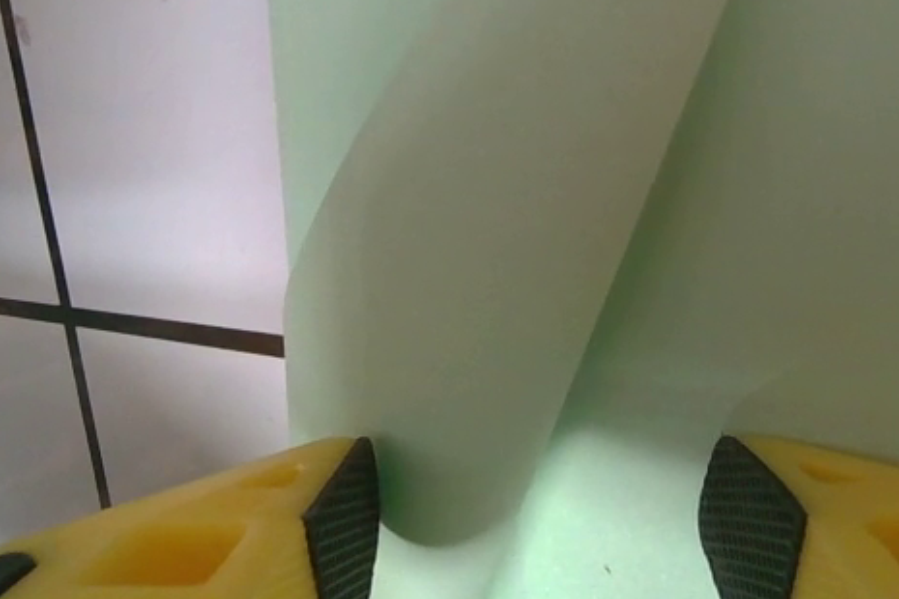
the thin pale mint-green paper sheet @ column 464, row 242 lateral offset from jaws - Left 0.011 metres
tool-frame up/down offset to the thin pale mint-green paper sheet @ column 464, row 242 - Up 0.025 metres
